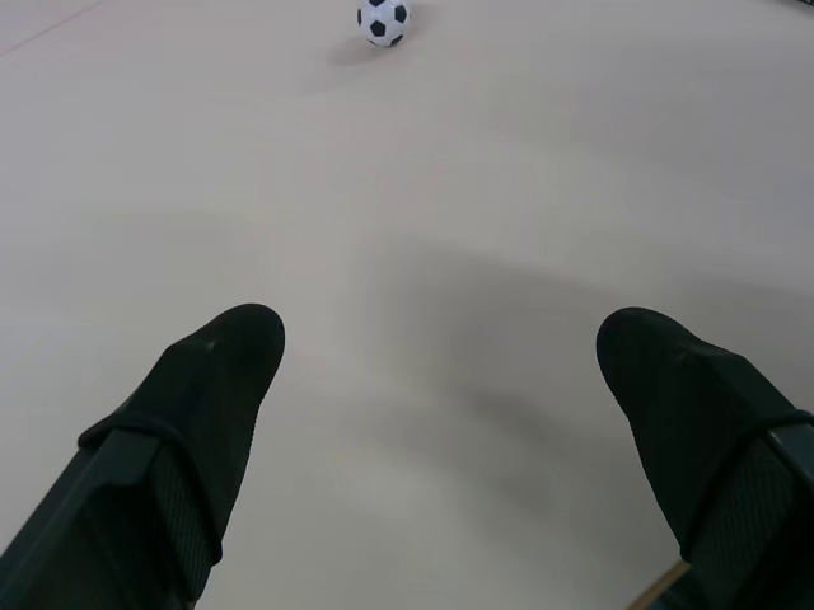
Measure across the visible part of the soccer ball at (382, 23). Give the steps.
Real size ≈ 2.3 cm
Endpoints: (359, 23), (407, 23)
Size in the image = 407 - 359 = 48 px
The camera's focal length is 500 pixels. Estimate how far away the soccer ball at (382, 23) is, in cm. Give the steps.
Distance from the camera = focal length * real size / size in the image = 500 * 2.3 / 48 = 24.0 cm
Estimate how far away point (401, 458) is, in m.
0.130
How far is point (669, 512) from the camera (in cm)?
7.7
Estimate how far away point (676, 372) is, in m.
0.077
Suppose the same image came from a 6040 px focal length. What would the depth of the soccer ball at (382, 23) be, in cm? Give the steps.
Distance from the camera = focal length * real size / size in the image = 6040 * 2.3 / 48 = 289.4 cm
